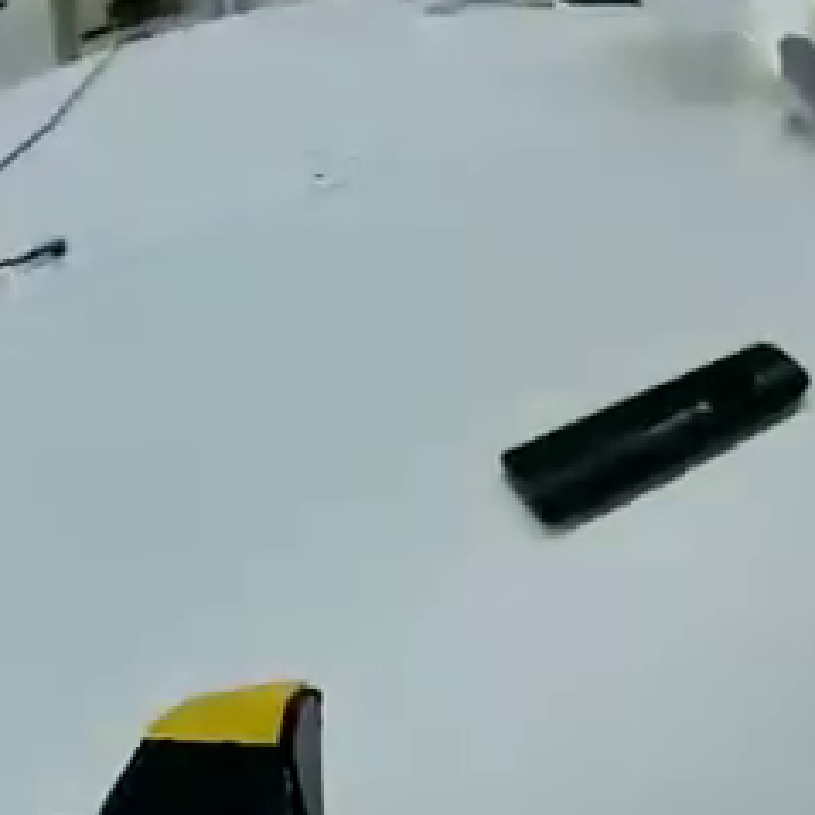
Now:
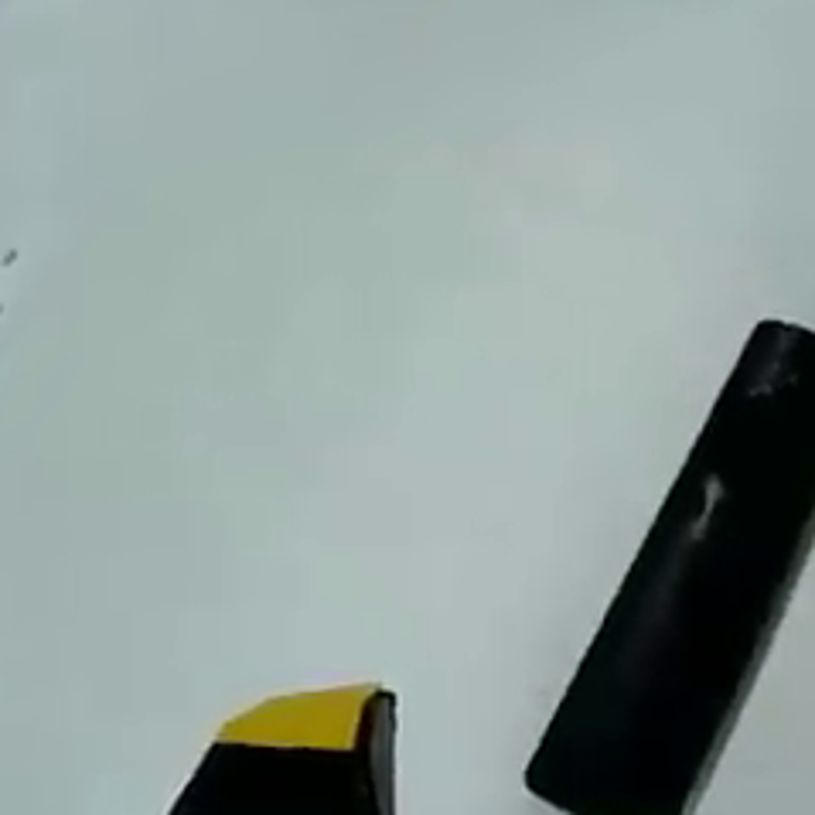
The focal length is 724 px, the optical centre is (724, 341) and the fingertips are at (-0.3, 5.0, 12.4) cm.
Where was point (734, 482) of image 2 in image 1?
[715, 407]
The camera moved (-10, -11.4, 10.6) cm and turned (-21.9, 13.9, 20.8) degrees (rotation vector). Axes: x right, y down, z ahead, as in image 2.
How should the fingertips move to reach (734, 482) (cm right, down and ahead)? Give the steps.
Same point in image 1: (715, 407)
Lens distortion: small
Without the rotation = (715, 407) rotated by (21.9, -13.9, -20.8) degrees = (507, 159)
Disparity in y = 159 − 482 = -323 px
Pixels from centre = 159 − 341 = -182 px
Depth = (focal length × move down − pixels from centre × move ahead) ÷ disparity = (724 × (-11.4) − (-182) × 10.6) ÷ (-323) = (-8253.6 − (-1929.2)) ÷ (-323) = -6324.4 ÷ (-323) = 19.6 cm
Right of the camera = (x − centre x) × depth ÷ focal length = (734 − 724) × 19.6 ÷ 724 = 0.3 cm
Down from the camera = (y − centre y) × depth ÷ focal length = (482 − 341) × 19.6 ÷ 724 = 3.8 cm
Offset = (right, down, depth) − fingertips = (0.3, 3.8, 19.6) − (-0.3, 5.0, 12.4) = (0.6, -1.2, 7.2) cm
Between the fingers? no
